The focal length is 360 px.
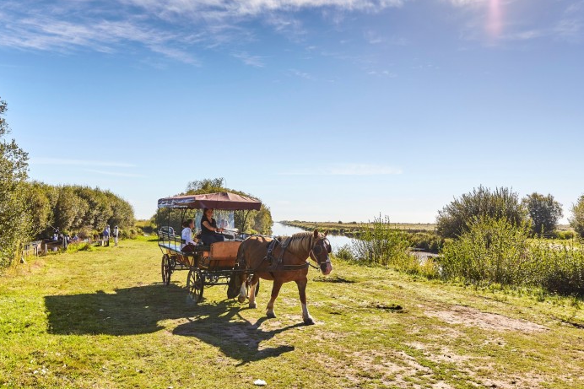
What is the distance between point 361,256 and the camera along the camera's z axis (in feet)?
84.6

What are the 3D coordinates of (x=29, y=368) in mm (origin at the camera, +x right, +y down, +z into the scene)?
(-4582, 3033, 6065)

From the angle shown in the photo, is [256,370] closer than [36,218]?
Yes

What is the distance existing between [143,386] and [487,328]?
8.57 metres

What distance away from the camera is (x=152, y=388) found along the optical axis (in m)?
5.71

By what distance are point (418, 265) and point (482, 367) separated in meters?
15.5

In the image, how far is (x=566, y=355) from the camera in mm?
7936

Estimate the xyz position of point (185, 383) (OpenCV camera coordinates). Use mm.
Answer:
(-1801, 3185, 5964)

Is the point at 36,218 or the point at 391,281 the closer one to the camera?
the point at 391,281

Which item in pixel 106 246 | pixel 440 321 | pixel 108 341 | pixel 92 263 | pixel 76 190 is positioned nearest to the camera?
pixel 108 341

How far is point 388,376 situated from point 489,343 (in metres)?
3.42

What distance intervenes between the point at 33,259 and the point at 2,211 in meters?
5.18

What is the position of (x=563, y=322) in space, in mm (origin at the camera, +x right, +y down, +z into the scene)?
(7723, 3670, 10572)

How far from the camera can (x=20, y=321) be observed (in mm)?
8423

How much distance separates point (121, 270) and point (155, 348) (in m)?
12.4

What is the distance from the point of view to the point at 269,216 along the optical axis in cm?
6281

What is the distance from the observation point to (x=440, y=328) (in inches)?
378

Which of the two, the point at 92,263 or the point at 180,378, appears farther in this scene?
the point at 92,263

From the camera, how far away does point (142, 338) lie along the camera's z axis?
7.94m

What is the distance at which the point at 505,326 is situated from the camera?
997 cm

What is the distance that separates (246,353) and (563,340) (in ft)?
25.2

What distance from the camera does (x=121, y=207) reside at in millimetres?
45809

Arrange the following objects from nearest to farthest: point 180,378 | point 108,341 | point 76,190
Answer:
point 180,378, point 108,341, point 76,190
